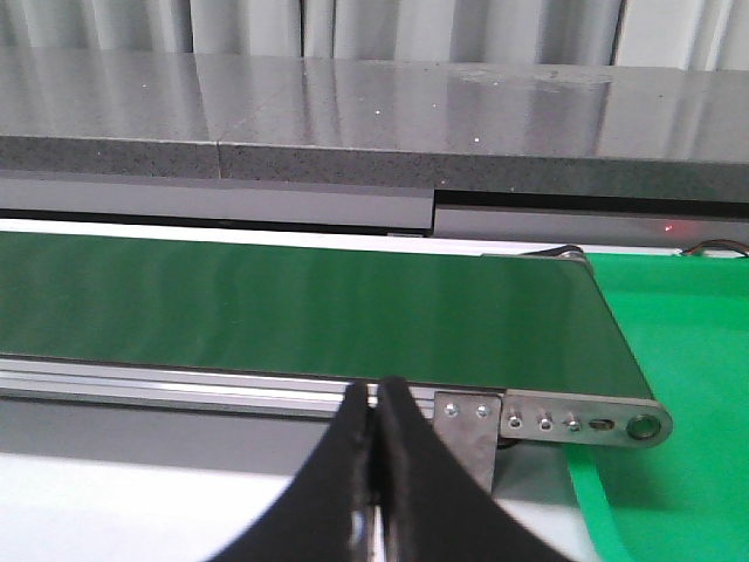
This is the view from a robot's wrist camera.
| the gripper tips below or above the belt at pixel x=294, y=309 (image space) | Below |
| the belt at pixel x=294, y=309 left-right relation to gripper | Left |
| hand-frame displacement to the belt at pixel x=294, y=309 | Left: 52 mm / down: 77 mm / forward: 223 mm |
